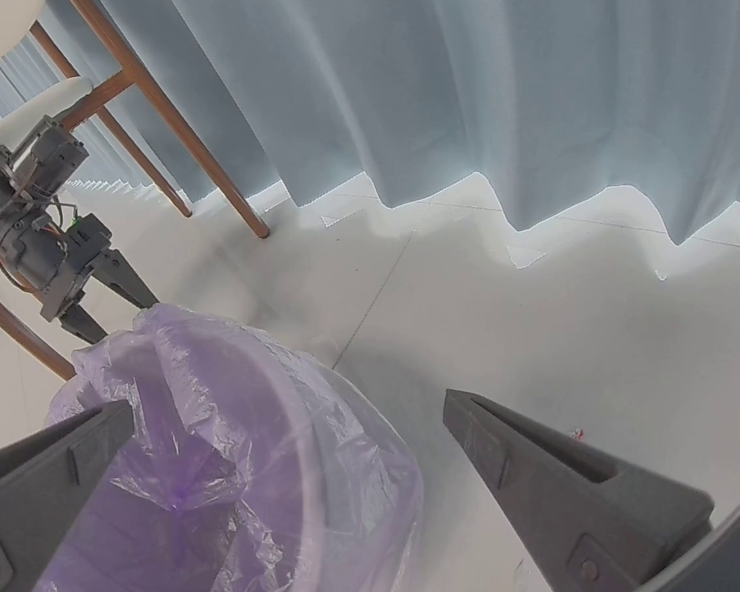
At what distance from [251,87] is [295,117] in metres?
0.085

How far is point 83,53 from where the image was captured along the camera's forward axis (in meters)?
0.424

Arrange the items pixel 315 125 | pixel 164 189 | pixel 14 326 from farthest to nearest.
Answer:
pixel 164 189, pixel 315 125, pixel 14 326

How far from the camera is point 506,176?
1.262 ft

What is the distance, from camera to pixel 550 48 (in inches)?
10.45

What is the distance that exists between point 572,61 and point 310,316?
41.5 cm

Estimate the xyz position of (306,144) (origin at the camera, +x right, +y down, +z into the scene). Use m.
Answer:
(-0.098, -0.250, 0.517)

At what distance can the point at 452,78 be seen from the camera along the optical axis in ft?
1.257

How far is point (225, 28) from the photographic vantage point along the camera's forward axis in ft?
1.144

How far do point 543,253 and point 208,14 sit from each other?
553 millimetres

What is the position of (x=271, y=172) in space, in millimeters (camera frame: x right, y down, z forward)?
(-173, -223, 565)

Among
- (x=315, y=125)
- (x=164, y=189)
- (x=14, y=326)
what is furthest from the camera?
(x=164, y=189)

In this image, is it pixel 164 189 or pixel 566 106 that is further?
pixel 164 189

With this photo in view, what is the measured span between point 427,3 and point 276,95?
10.11 inches

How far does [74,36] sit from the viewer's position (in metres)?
0.389

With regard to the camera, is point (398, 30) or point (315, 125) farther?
point (315, 125)

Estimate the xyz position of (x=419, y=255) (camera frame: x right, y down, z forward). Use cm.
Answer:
(7.0, -5.5, 48.2)

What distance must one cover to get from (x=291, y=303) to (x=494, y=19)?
40.3 cm

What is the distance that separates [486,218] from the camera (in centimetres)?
48.4

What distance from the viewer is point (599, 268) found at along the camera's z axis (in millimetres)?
380

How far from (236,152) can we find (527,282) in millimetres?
491

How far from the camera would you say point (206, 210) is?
2.325 ft

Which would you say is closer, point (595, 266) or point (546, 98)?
point (546, 98)
